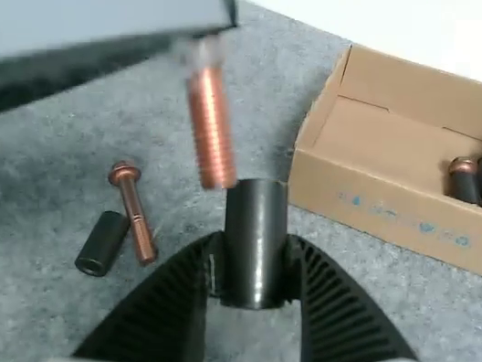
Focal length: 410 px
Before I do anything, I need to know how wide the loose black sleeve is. 1.8 centimetres
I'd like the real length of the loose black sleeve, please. 3.8 centimetres
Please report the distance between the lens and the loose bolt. 25.1 centimetres
